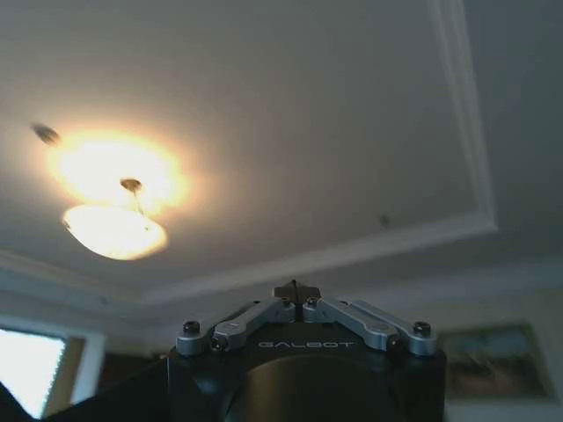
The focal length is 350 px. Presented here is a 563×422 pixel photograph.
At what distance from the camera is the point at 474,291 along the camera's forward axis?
2.766 m

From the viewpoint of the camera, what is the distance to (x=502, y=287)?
106.19 inches
